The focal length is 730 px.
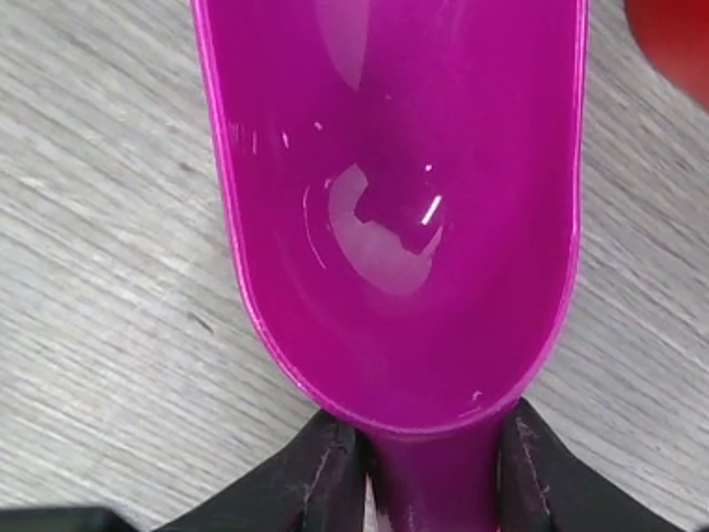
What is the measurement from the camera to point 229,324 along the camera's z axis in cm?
15.9

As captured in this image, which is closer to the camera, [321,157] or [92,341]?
[321,157]

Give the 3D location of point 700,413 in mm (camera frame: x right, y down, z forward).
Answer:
(86, 37, 170)

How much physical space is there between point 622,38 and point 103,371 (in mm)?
130

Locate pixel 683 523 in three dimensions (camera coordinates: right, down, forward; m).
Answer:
(0.086, 0.067, 0.176)

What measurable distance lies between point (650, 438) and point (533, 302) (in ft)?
0.240

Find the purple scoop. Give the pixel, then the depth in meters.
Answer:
(391,162), 0.134 meters

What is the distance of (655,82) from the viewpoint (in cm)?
15.5

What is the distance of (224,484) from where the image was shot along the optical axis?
6.53 inches

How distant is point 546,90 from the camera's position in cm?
11.8

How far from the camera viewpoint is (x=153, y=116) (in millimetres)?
151

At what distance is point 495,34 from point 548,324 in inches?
1.92

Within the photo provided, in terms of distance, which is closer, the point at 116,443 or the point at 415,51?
the point at 415,51

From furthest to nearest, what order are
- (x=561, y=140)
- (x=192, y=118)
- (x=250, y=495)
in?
(x=192, y=118)
(x=561, y=140)
(x=250, y=495)

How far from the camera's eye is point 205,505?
0.294 ft

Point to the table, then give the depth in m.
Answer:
[19, 255], 0.154 m

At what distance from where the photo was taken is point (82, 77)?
0.488 ft

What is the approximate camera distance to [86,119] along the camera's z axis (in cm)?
15.0
